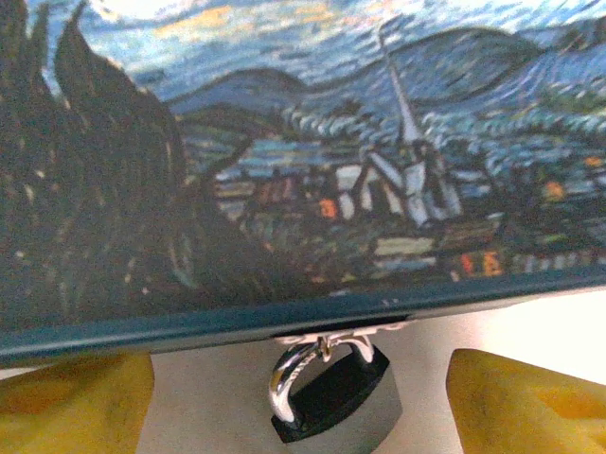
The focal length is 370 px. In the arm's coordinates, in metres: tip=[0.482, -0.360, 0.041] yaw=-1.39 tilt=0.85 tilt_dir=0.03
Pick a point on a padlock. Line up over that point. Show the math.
Padlock: at (347, 409)
Going straight down, the gripper lands at: (299, 365)
Offset right in the picture ≈ 0.011 m
Offset up in the picture ≈ -0.009 m
Picture right, in the arm's axes = (cos(yaw), sin(yaw)) = (cos(-1.39), sin(-1.39)) = (0.180, -0.984)
Picture up, in the arm's axes = (-sin(yaw), cos(yaw)) = (0.984, 0.180)
Move = offset right × picture right + offset up × picture up = 0.011 × (0.180, -0.984) + (-0.009) × (0.984, 0.180) = (-0.007, -0.012) m
Goal = tip + move = (0.482, -0.360) + (-0.007, -0.012) = (0.475, -0.372) m
Distance to move = √((-0.007)² + (-0.012)²) = 0.014 m
Lined up already (within 0.02 m)? 0.014 < 0.02, so yes
